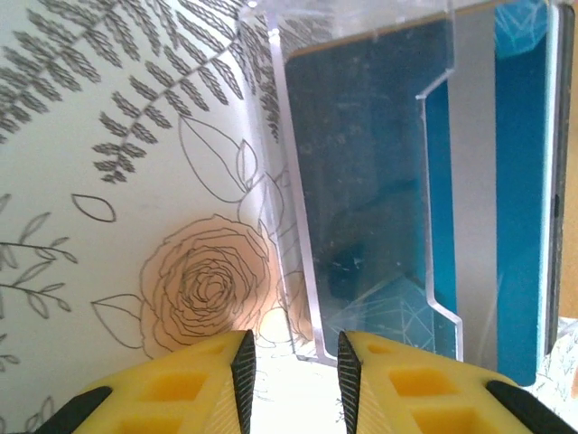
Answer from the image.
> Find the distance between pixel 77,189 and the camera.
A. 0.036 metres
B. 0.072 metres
B
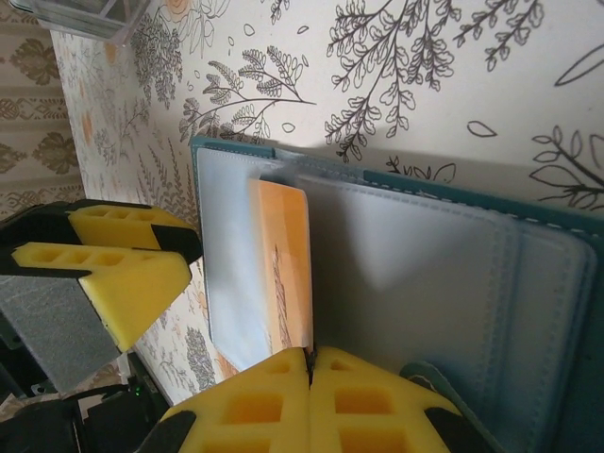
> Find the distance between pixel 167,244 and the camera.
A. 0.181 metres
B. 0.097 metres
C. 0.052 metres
A
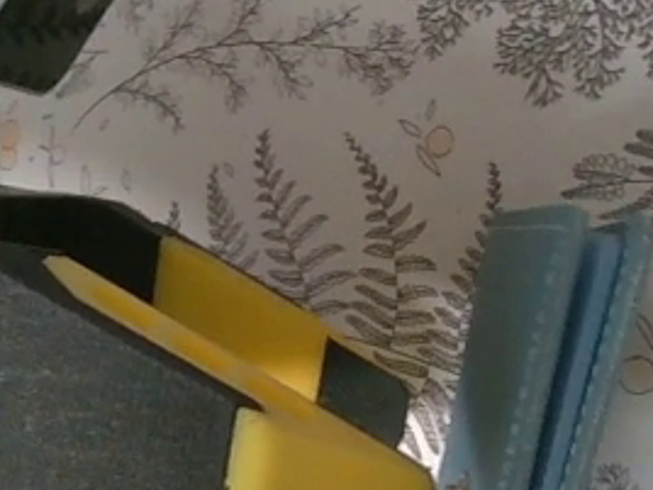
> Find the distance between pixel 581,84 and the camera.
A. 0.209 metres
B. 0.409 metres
A
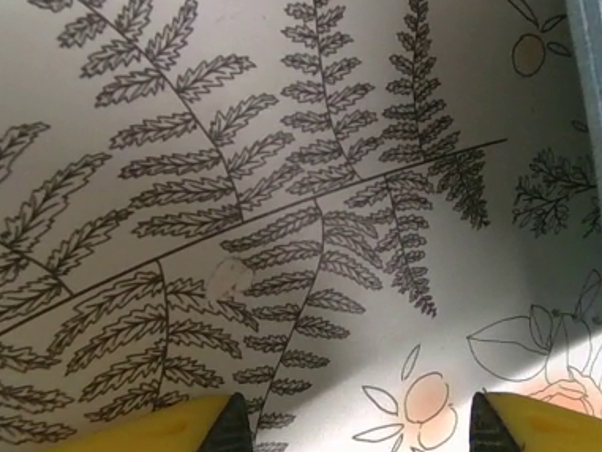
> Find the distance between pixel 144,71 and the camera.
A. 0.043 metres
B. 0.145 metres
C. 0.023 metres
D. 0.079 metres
D
